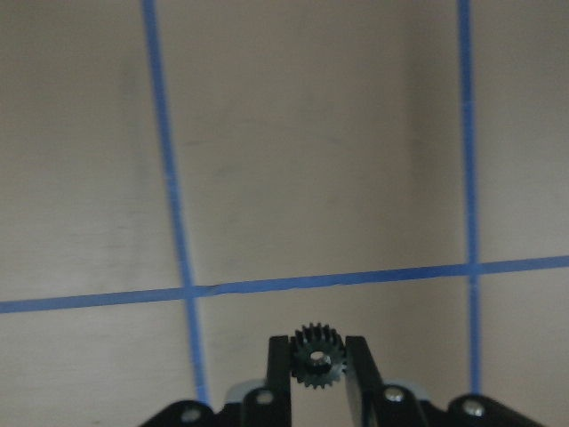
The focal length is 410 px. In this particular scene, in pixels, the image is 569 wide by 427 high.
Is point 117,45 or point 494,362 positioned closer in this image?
point 117,45

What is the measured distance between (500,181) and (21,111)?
0.38m

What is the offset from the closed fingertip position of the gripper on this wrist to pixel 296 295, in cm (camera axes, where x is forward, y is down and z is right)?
(18.5, 1.1, -0.3)

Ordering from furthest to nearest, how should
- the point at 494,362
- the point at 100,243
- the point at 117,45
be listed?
the point at 494,362 → the point at 100,243 → the point at 117,45

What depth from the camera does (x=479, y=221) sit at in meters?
0.34

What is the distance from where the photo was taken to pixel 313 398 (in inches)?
14.02

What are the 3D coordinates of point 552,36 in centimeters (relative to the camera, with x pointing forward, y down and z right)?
(32.1, -13.9, 20.8)

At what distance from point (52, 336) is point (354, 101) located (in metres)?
0.31

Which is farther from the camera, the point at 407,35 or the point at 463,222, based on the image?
the point at 463,222

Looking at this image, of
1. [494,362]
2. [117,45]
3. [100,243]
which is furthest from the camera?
[494,362]

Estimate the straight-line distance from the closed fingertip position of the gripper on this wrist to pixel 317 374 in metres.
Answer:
0.02

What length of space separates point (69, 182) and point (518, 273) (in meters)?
0.38

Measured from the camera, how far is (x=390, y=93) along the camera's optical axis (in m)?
0.32

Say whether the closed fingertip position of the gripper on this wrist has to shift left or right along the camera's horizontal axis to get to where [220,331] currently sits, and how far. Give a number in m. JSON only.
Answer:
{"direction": "left", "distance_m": 0.067}

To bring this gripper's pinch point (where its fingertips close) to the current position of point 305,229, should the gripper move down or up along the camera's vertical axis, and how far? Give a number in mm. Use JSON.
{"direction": "up", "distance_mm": 44}

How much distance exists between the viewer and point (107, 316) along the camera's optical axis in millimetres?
342

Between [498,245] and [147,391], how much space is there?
32.2cm

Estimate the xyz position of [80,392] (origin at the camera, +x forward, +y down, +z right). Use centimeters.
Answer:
(35.1, 15.3, -17.5)

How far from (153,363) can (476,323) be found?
0.28m

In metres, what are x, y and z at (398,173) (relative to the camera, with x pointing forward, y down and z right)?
(0.333, -0.032, 0.090)

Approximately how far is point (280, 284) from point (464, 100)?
8.20 inches

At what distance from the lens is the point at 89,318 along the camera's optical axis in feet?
1.12

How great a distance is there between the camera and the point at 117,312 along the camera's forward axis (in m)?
0.34

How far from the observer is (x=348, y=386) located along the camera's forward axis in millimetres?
128

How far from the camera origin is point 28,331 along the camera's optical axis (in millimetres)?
341

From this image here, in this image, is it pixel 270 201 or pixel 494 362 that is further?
pixel 494 362

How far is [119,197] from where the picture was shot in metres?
0.33
